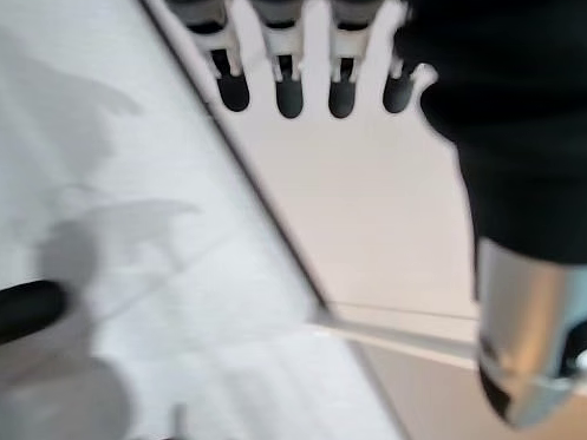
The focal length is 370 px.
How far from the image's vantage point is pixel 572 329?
3.95 inches

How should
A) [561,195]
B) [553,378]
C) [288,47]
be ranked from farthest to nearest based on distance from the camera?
1. [288,47]
2. [553,378]
3. [561,195]

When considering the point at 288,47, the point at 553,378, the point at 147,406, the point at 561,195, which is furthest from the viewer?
the point at 147,406

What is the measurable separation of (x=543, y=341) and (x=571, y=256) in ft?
0.110

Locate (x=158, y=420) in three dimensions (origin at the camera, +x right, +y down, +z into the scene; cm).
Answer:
(-23.1, 34.8, 67.3)

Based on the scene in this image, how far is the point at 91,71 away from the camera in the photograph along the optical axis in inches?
28.70

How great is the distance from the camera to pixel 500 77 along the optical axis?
0.068 m

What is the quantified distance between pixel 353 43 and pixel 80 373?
0.675 m

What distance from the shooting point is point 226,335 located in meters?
0.774

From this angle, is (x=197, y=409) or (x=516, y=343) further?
(x=197, y=409)

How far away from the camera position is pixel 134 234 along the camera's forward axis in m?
0.709

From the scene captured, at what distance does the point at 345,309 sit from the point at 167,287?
0.356 metres

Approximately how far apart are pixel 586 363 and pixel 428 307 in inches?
18.79

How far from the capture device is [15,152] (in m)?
0.635

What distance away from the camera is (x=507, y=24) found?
0.061 m

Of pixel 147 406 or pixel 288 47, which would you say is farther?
pixel 147 406

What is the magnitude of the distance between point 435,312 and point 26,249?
0.636m

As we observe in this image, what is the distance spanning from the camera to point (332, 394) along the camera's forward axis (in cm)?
89.8

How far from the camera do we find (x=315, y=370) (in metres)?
0.885

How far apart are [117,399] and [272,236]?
0.427 meters

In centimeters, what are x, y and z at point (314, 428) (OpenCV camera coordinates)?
(5.0, 47.7, 85.2)

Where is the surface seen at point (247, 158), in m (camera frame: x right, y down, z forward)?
(-0.092, -0.124, 0.760)

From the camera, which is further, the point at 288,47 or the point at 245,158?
the point at 245,158
